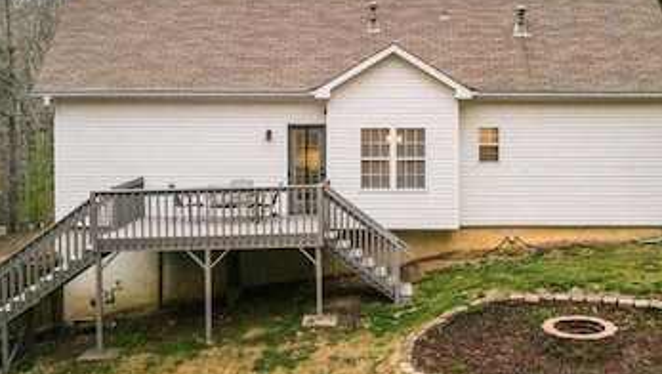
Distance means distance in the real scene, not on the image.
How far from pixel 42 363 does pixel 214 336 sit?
2858 mm

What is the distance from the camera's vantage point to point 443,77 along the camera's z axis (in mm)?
14692

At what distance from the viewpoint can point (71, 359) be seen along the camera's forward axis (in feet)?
44.1

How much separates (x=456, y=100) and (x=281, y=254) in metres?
4.92

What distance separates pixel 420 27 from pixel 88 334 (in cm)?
944

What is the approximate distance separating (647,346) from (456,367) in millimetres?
2639

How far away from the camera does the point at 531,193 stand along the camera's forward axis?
15671 millimetres

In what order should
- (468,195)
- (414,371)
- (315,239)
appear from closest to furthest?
(414,371)
(315,239)
(468,195)

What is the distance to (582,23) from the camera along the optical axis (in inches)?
665

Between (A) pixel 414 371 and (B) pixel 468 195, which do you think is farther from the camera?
(B) pixel 468 195

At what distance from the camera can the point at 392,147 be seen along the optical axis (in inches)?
598

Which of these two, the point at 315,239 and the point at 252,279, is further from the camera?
the point at 252,279

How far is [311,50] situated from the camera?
16537 millimetres

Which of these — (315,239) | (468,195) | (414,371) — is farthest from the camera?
(468,195)

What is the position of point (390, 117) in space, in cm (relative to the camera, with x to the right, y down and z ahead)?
(119, -139, 1504)

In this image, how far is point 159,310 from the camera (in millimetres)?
15754

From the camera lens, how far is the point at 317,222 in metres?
13.3

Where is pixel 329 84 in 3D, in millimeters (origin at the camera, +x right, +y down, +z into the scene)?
(-26, -2006, 14850)

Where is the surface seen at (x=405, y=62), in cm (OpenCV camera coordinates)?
(147, -247, 1481)

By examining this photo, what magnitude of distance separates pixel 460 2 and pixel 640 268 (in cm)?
763

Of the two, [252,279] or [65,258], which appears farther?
[252,279]

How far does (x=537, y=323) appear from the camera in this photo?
1127 cm

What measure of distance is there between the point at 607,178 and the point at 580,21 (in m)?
3.91
